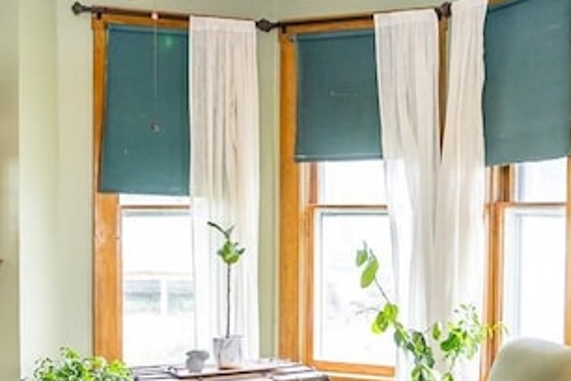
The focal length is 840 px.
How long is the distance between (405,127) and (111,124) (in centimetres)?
161

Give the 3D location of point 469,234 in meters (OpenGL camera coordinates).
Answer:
(0.92, -0.23, -4.33)

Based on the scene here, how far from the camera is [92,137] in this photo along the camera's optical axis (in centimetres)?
455

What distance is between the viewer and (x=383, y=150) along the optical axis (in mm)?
4644

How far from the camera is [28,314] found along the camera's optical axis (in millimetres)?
4175

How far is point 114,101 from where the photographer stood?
15.1 ft

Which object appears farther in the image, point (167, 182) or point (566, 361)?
point (167, 182)

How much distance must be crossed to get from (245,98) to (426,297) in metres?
1.49

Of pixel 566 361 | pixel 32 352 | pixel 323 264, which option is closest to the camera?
pixel 566 361

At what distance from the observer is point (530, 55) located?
161 inches

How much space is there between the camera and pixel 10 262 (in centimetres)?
414

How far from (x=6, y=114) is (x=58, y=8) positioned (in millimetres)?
694

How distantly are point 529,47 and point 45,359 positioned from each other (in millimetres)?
2836

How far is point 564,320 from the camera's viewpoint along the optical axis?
12.9 ft

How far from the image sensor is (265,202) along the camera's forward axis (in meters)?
4.93

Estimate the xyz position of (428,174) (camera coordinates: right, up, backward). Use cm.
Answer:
(75, 8, -456)

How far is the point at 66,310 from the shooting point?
175 inches

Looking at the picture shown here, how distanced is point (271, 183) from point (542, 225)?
153 centimetres

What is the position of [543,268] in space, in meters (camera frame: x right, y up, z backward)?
(1.26, -0.38, -4.21)

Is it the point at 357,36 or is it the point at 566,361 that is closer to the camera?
the point at 566,361

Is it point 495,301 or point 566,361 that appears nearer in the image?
point 566,361

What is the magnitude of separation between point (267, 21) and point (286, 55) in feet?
0.74

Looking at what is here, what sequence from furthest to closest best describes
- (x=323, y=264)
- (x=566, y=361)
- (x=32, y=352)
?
(x=323, y=264)
(x=32, y=352)
(x=566, y=361)
